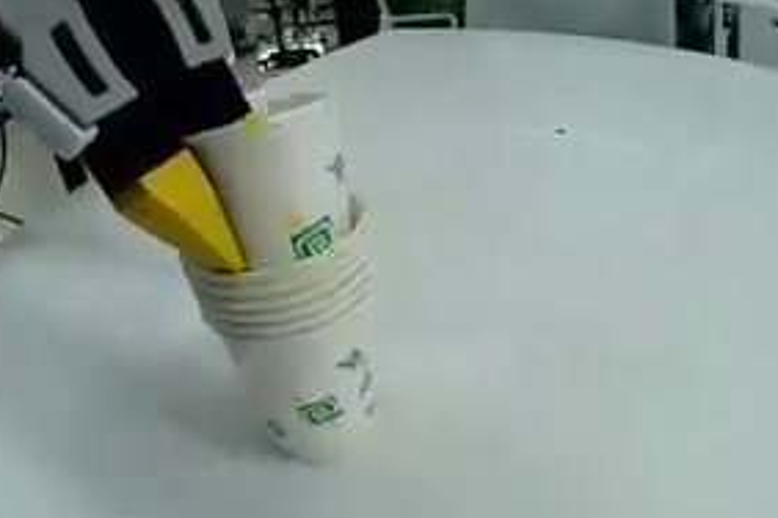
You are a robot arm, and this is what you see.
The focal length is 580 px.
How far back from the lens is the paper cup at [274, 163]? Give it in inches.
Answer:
Roughly 7.0 in from the viewpoint.
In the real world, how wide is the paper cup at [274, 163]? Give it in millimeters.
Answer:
It measures about 43 mm.
